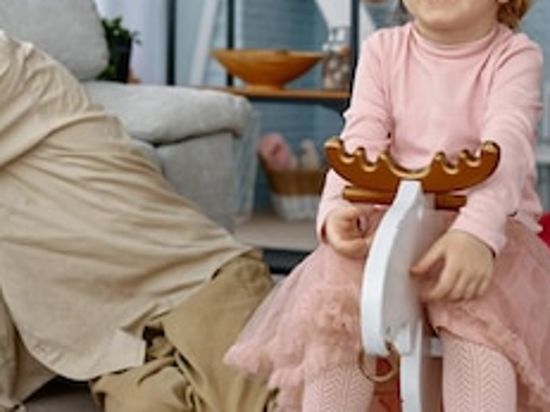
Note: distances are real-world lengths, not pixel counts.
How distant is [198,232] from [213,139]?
60cm

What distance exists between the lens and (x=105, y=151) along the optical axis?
2478 mm

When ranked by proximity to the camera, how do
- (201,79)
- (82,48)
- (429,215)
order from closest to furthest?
(429,215), (82,48), (201,79)

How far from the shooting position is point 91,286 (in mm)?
2390

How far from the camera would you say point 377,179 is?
1.53 m

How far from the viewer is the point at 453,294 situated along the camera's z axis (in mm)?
1480

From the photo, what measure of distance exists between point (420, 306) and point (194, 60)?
14.6 feet

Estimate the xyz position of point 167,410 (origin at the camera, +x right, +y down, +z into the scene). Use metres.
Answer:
(-0.15, 0.29, 2.14)

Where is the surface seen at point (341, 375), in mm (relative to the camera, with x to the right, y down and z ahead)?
(68, 173, 1556)

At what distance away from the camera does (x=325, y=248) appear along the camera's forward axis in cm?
162

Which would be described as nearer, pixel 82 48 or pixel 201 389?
pixel 201 389

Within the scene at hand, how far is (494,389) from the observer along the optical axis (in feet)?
4.94

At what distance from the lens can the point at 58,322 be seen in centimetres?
239

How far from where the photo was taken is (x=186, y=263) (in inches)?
94.5

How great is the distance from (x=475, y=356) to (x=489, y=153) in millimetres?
202

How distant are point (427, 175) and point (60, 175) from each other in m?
1.05

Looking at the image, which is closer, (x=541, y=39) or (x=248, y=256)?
(x=248, y=256)

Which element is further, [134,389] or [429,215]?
[134,389]

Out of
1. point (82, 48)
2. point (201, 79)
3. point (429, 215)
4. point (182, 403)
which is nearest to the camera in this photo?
point (429, 215)

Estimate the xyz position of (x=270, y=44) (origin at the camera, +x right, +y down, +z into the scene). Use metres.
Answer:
(-0.02, -0.68, 6.25)

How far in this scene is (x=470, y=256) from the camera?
1.48m

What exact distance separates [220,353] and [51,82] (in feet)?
1.90

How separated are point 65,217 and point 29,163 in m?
0.11
